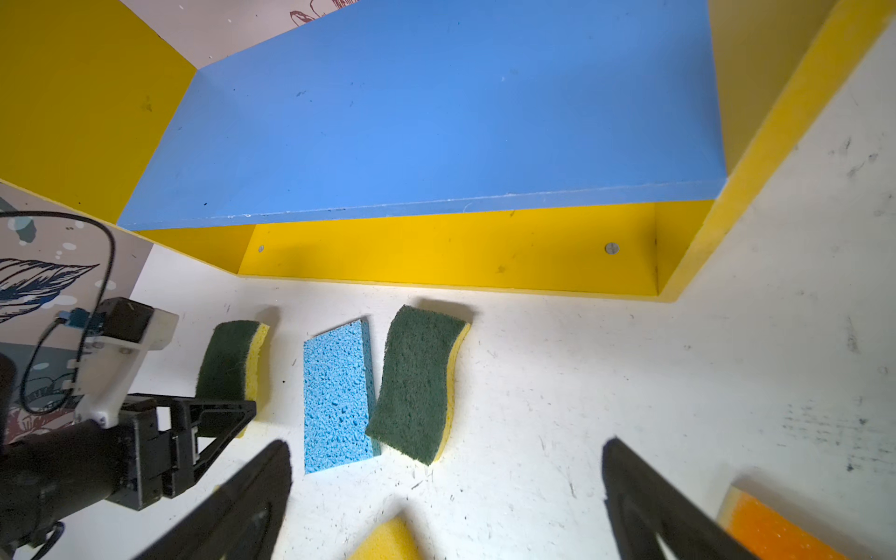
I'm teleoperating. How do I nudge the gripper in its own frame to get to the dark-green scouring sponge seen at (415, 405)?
Left: 0.027 meters, then down: 0.117 meters, then forward: 0.126 meters
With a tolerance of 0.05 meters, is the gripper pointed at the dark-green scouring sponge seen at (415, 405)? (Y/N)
N
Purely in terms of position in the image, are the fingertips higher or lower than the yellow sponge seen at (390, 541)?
Higher
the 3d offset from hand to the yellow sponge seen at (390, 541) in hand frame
Left: 0.042 meters, then down: 0.177 meters, then forward: 0.062 meters
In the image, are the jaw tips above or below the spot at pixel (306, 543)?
Above
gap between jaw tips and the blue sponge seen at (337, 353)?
0.251 meters
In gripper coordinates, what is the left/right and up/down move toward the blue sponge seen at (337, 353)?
Left: 0.112 meters, then down: 0.119 meters
